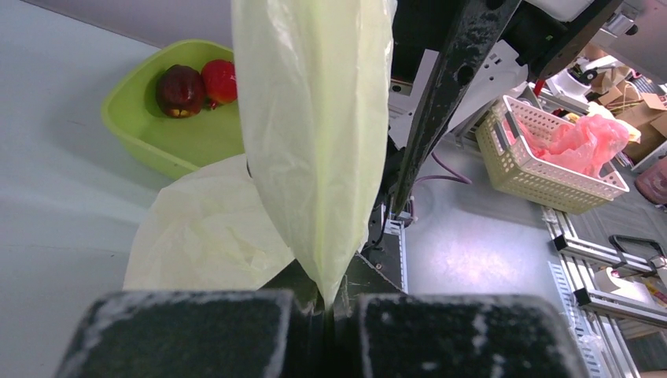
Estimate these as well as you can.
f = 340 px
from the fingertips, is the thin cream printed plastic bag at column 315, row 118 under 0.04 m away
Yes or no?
no
